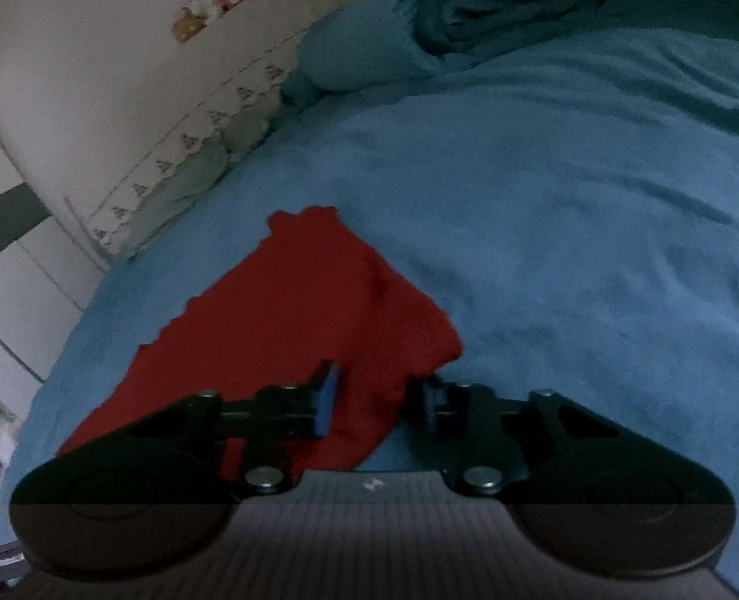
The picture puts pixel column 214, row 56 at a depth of 1.22 meters.
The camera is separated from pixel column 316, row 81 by 0.85 meters.
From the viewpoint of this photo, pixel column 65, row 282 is 1.30 meters away.
